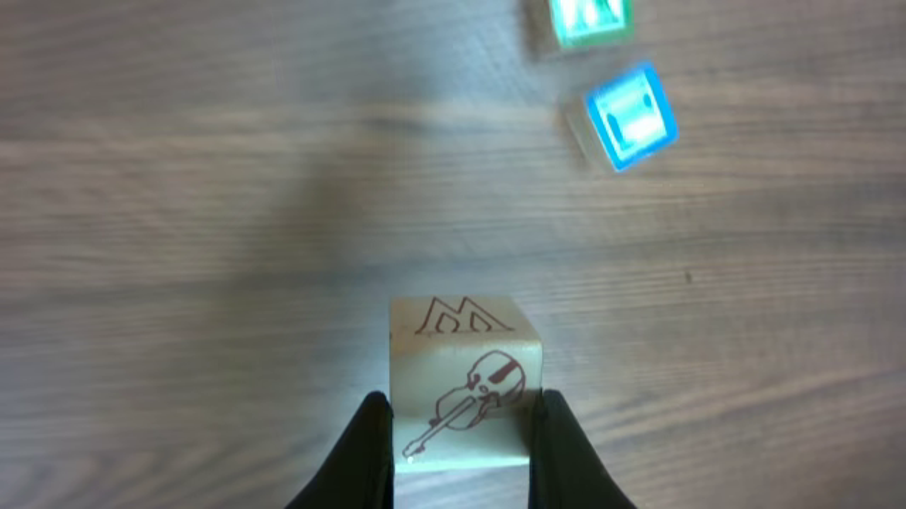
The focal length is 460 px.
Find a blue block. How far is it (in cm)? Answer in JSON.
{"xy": [630, 113], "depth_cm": 18.1}
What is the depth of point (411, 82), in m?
0.199
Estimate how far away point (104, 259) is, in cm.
20.9
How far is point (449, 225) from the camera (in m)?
0.219
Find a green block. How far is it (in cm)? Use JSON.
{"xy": [592, 21], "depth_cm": 17.0}
